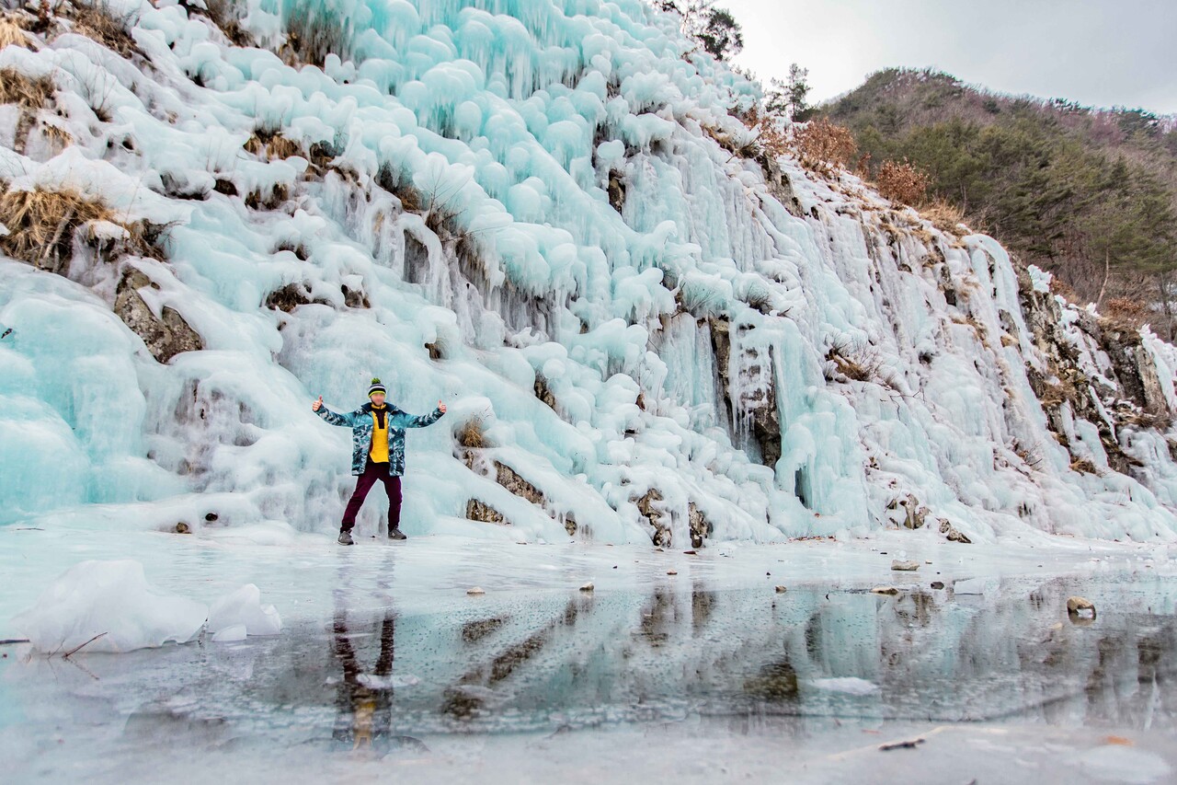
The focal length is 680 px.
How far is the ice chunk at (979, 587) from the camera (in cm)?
343.8
